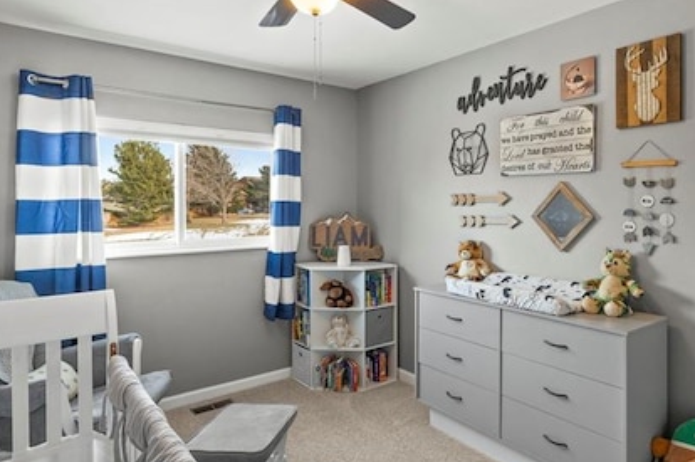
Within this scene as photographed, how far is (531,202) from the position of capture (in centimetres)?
273

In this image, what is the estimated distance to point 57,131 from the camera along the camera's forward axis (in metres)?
3.07

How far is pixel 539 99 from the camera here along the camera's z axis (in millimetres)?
2670

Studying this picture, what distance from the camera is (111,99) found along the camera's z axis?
3.26m

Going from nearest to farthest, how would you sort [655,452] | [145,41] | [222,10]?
[655,452] < [222,10] < [145,41]

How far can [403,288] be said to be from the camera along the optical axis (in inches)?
148

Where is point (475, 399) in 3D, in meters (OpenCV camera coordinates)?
(0.74, 0.95, 2.56)

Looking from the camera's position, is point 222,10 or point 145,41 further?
point 145,41

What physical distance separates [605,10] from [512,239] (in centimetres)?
136

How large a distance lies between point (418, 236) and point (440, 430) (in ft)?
4.70

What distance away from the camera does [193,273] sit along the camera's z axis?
3552 millimetres

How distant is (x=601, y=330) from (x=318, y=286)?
7.31ft

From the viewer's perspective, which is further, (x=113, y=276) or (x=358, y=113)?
(x=358, y=113)

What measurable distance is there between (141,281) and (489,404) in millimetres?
2385

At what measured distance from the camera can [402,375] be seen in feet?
12.3

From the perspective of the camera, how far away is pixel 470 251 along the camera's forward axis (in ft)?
10.0

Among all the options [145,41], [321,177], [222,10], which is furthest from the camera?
[321,177]

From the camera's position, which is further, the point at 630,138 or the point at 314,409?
the point at 314,409

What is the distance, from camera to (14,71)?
3.01m

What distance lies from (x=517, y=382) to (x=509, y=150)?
139 cm

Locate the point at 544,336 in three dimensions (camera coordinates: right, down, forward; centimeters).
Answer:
(97, 52, 217)

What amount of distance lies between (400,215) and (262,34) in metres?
1.63

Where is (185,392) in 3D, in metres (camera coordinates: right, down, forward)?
(-1.11, 1.15, 3.50)
